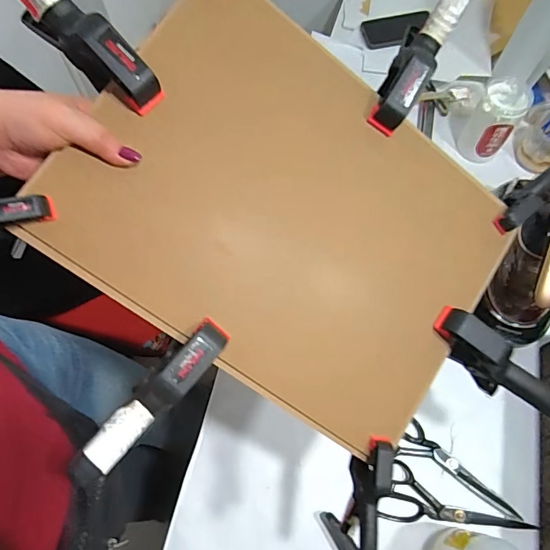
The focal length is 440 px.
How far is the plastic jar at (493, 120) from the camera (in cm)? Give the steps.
Endpoints: (519, 82), (463, 158)
True span ~ 17.9 cm
Span in the image = sqrt((519 - 463)**2 + (158 - 82)**2) = 94 px
Depth = focal length * true span / span in the image = 440 * 17.9 / 94 = 83.8 cm
